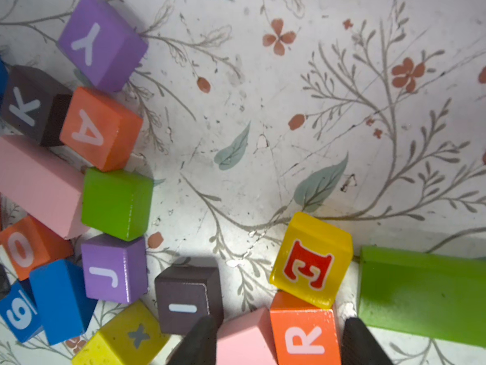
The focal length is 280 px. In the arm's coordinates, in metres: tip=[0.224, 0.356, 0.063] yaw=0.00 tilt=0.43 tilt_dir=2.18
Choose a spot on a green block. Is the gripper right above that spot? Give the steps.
Green block: pixel (435, 296)
Spot straight below the gripper: (296, 296)
Offset right in the picture: about 0.056 m
Offset up in the picture: about 0.004 m
Picture right, in the arm's axes = (cos(yaw), sin(yaw)) = (cos(0.00), sin(0.00)) = (1.000, 0.000)
Picture up, in the arm's axes = (-sin(yaw), cos(yaw)) = (0.000, 1.000)
Move = offset right * picture right + offset up * picture up = 0.056 * (1.000, 0.000) + 0.004 * (0.000, 1.000) = (0.056, 0.004) m
New position = tip + move = (0.224, 0.356) + (0.056, 0.004) = (0.280, 0.360) m
Length of the move = sqrt(0.056^2 + 0.004^2) = 0.056 m
Lined up (within 0.02 m)? 0.056 >= 0.02, so no
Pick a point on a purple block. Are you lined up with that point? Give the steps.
Purple block: pixel (99, 41)
Spot straight below the gripper: (296, 296)
Offset right in the picture: about -0.096 m
Offset up in the picture: about 0.105 m
Picture right, in the arm's axes = (cos(yaw), sin(yaw)) = (cos(0.00), sin(0.00)) = (1.000, 0.000)
Picture up, in the arm's axes = (-sin(yaw), cos(yaw)) = (0.000, 1.000)
Move = offset right * picture right + offset up * picture up = -0.096 * (1.000, 0.000) + 0.105 * (0.000, 1.000) = (-0.096, 0.105) m
New position = tip + move = (0.224, 0.356) + (-0.096, 0.105) = (0.128, 0.461) m
Length of the move = sqrt((-0.096)^2 + 0.105^2) = 0.142 m
Lined up (within 0.02 m)? 0.142 >= 0.02, so no
